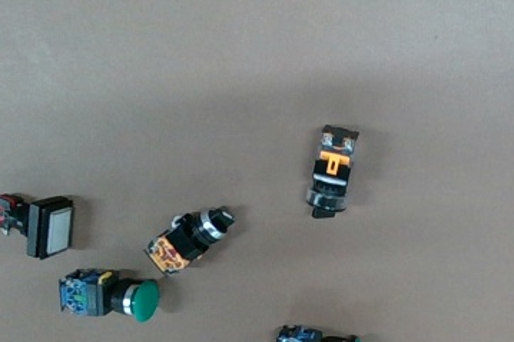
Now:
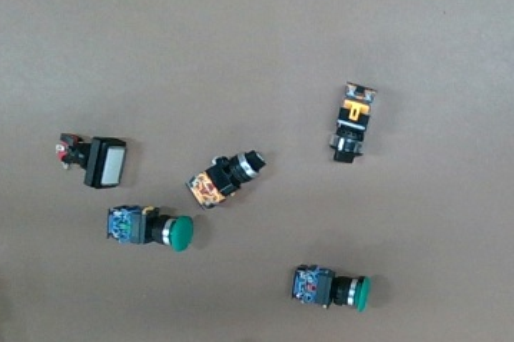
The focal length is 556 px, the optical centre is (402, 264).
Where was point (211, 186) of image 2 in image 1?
[173, 252]
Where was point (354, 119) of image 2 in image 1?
[333, 173]
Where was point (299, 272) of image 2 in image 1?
[281, 339]
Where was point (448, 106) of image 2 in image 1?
[444, 147]
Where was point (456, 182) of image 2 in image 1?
[455, 232]
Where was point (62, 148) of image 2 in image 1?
out of view
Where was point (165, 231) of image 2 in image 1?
[126, 300]
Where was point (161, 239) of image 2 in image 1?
[121, 309]
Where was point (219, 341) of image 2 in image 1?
out of view
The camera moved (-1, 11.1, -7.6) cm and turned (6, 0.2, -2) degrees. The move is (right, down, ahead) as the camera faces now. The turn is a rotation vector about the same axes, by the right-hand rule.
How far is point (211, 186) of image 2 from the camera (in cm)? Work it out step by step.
Match in image 1: (173, 252)
Lens distortion: small
Corrected for the turn = (173, 252) rotated by (-6, -0.2, 2) degrees = (170, 302)
Parallax in y = 302 - 186 = 116 px
Pixels from centre = 302 - 264 = 38 px
Depth = (focal length × move down - pixels from centre × move ahead) / parallax = (556 × 11.1 - 38 × (-7.6)) / 116 = (6171.6 - (-288.8)) / 116 = 6460.4 / 116 = 55.7 cm
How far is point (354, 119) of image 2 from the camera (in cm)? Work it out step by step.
Match in image 1: (333, 173)
Lens distortion: small
Corrected for the turn = (333, 173) rotated by (-6, -0.2, 2) degrees = (334, 230)
Parallax in y = 230 - 119 = 111 px
Pixels from centre = 230 - 264 = -34 px
Depth = (focal length × move down - pixels from centre × move ahead) / parallax = (556 × 11.1 - (-34) × (-7.6)) / 111 = (6171.6 - 258.4) / 111 = 5913.2 / 111 = 53.3 cm
